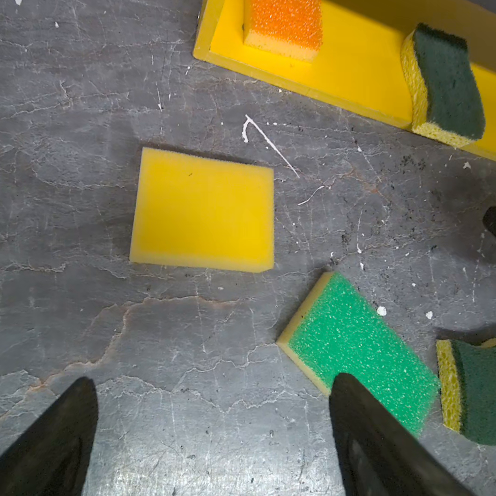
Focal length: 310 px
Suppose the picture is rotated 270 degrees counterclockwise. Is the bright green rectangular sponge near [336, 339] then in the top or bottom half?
bottom
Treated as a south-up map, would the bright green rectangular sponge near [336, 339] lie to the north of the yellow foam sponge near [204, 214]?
yes
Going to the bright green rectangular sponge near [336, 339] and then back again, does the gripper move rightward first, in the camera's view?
yes
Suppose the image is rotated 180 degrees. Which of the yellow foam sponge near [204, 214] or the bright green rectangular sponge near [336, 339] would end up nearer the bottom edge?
the yellow foam sponge
